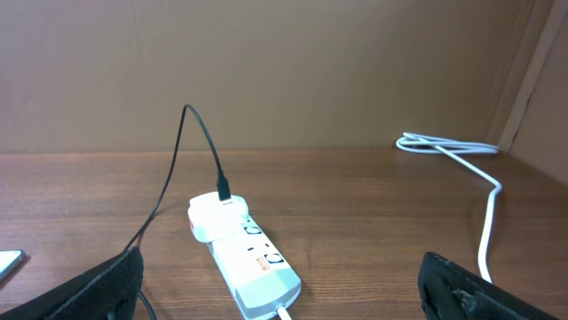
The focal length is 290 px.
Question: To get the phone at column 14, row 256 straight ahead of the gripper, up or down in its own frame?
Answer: down

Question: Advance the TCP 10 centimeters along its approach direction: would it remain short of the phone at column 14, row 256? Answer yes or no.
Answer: yes

